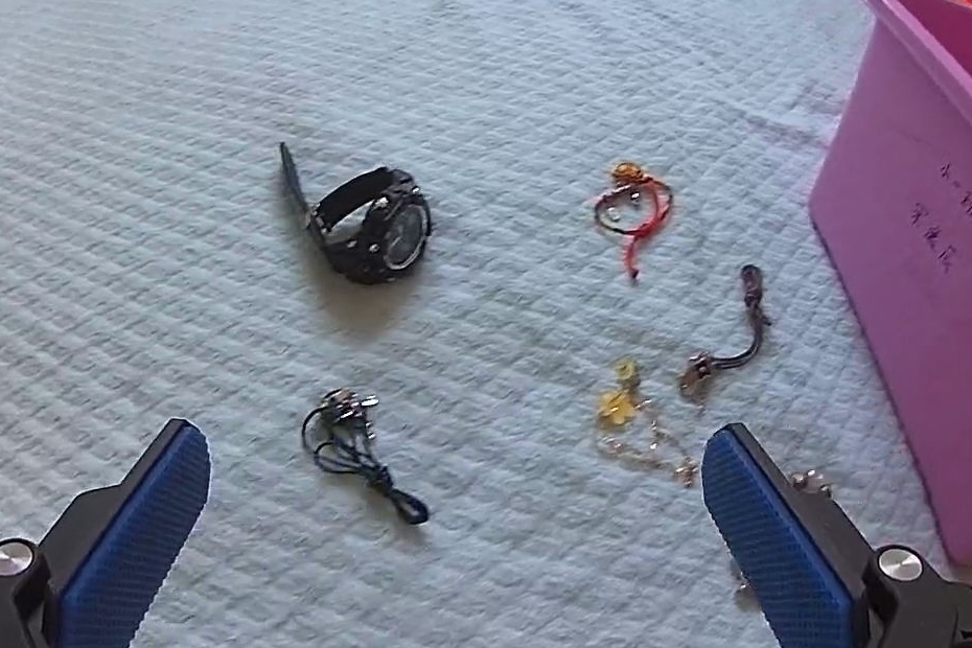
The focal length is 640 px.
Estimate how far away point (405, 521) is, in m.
0.28
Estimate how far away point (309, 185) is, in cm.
42.4
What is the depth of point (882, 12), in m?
0.30
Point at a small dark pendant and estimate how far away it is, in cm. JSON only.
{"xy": [353, 450], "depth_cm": 29.5}
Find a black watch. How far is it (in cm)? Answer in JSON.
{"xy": [374, 226], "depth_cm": 34.5}
